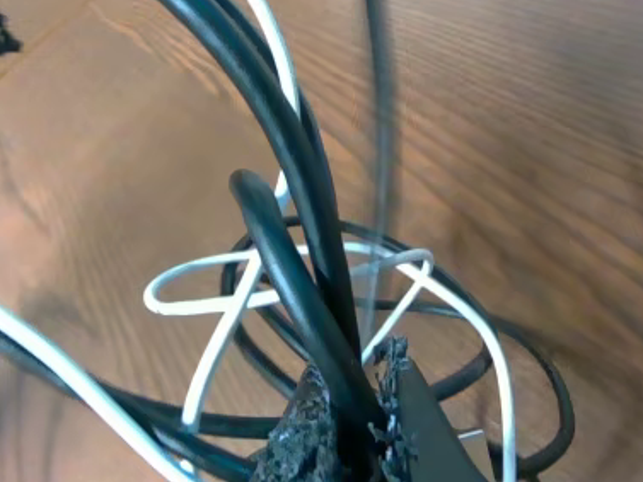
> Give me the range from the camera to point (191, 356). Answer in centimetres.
Its depth is about 32.2 cm.
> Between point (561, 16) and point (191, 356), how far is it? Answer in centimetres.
About 30.4 cm apart.
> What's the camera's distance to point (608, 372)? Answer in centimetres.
Depth: 21.4 cm.
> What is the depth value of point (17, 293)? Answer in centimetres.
44.5 cm, roughly.
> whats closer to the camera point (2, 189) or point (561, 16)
Closer: point (561, 16)
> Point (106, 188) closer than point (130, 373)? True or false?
false
